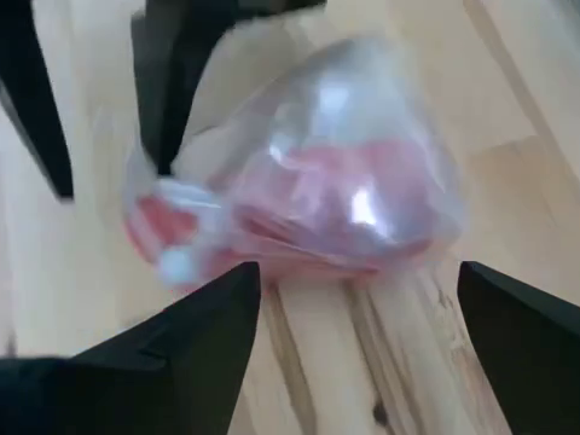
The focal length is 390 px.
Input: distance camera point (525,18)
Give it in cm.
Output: Its depth is about 21.1 cm.
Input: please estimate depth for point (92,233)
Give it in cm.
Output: Its depth is about 18.7 cm.
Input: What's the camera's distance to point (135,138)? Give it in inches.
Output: 8.0 in from the camera.
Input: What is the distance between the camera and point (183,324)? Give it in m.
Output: 0.070 m, roughly.
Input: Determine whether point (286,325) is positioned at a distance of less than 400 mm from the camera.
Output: yes
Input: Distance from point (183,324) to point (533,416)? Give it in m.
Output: Around 0.069 m.
